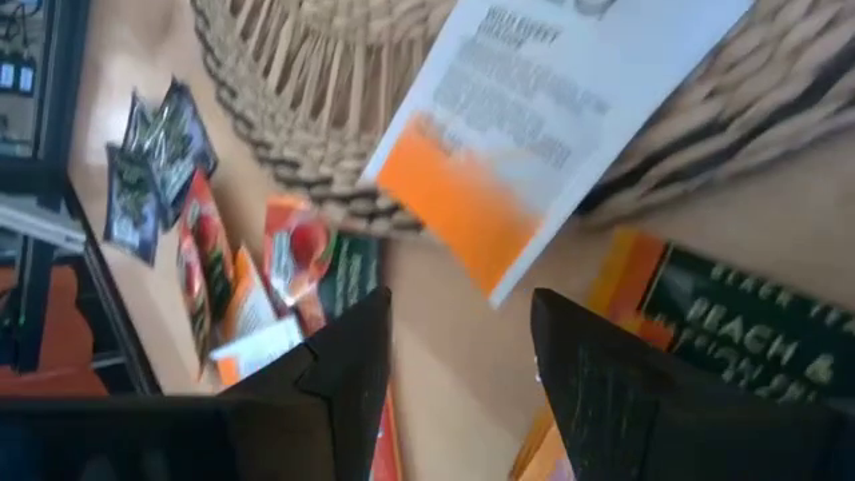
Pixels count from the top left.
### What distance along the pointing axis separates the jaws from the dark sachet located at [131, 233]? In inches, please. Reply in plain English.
In the gripper's forward direction, the gap from the tips to the dark sachet located at [131, 233] measures 7.6 inches.

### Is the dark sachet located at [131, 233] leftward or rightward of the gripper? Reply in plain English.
In the photo, the dark sachet located at [131, 233] is found to the left of the gripper.

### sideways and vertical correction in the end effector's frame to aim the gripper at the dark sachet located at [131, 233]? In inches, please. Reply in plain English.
Aligning the claw with the dark sachet located at [131, 233] in the gripper's frame takes 8.7 inches to the left and 1.8 inches down.

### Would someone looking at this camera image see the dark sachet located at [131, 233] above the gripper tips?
Yes.

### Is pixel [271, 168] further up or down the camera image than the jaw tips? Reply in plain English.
In the camera image, pixel [271, 168] appears further up.

